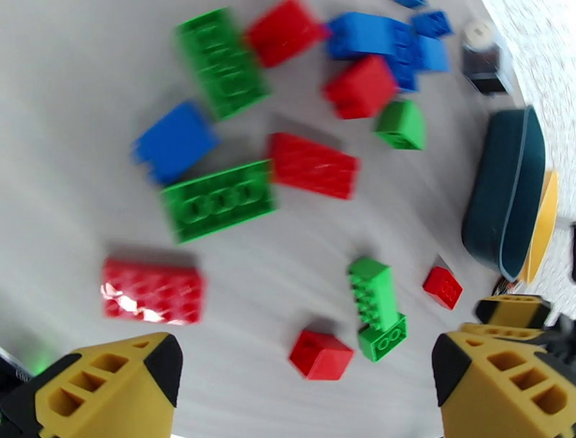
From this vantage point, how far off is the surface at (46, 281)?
132 mm.
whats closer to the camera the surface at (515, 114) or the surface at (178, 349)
Should be the surface at (178, 349).
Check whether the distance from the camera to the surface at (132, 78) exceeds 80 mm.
Yes
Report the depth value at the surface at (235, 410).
219 mm from the camera.
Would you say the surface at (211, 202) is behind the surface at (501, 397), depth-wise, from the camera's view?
Yes
